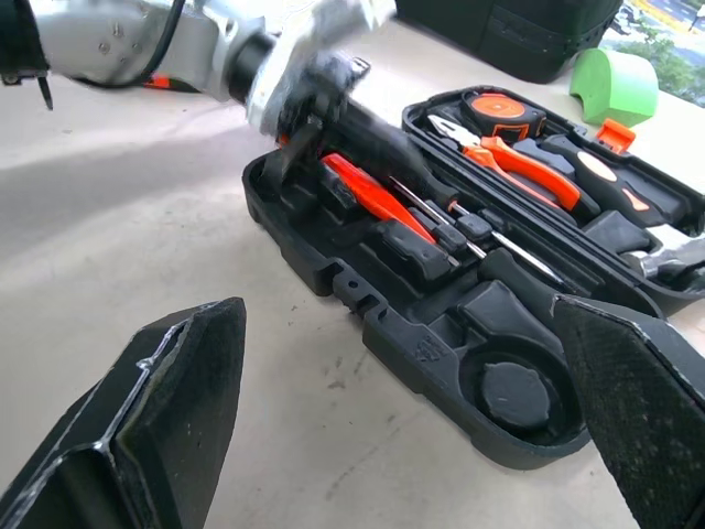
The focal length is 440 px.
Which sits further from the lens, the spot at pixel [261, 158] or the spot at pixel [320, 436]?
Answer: The spot at pixel [261, 158]
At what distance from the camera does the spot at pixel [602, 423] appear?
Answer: 3.2 inches
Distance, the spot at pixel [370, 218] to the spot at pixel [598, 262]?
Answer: 5.6 inches
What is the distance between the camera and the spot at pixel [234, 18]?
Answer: 9.8 inches
